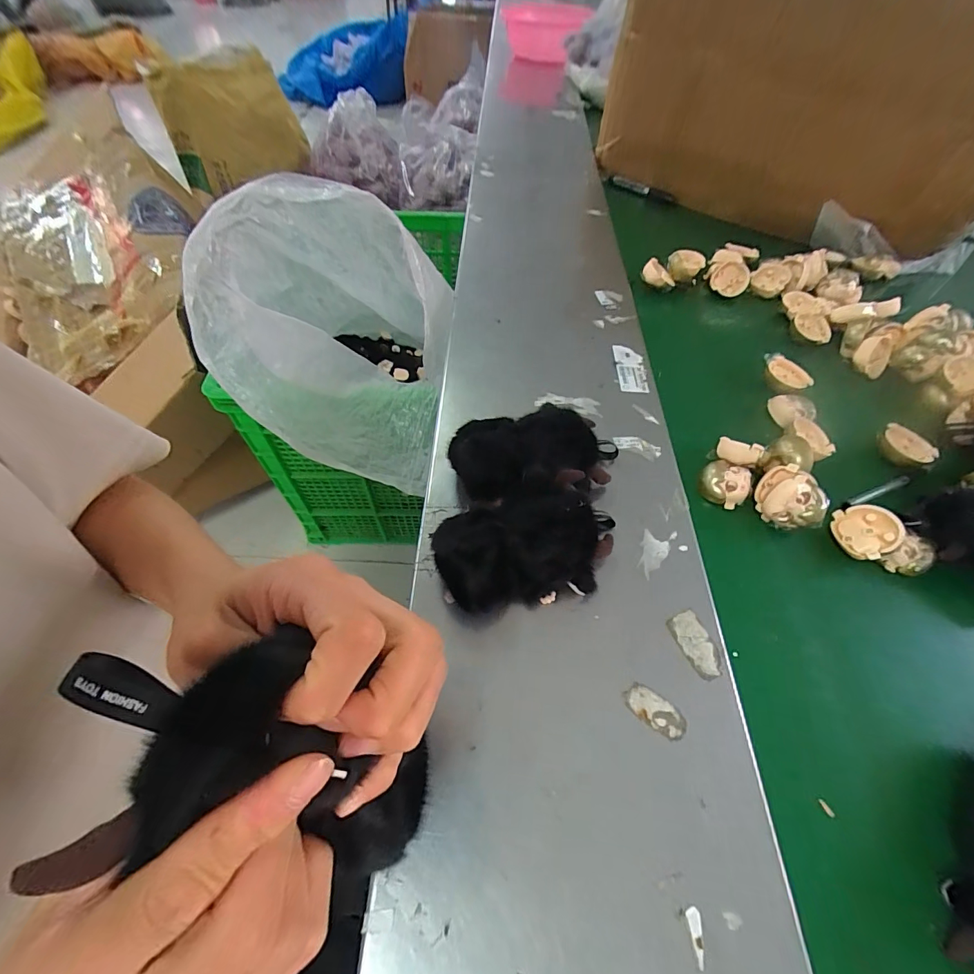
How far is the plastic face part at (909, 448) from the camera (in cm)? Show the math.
Edges: (881, 433), (931, 464)
Physical span ≈ 6.3 cm
Span in the image = √((931 − 881)² + (464 − 433)²) = 59 px
Focal length ≈ 440 px
Depth = focal length × physical span / span in the image = 440 × 6.3 / 59 = 47.0 cm
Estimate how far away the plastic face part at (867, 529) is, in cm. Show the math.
Edges: (829, 529), (906, 529)
Physical span ≈ 7.0 cm
Span in the image = 906 − 829 = 77 px
Depth = focal length × physical span / span in the image = 440 × 7.0 / 77 = 40.0 cm
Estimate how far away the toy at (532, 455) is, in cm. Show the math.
Edges: (450, 467), (613, 444)
Physical span ≈ 14.8 cm
Span in the image = √((613 − 450)² + (467 − 444)²) = 165 px
Depth = focal length × physical span / span in the image = 440 × 14.8 / 165 = 39.5 cm
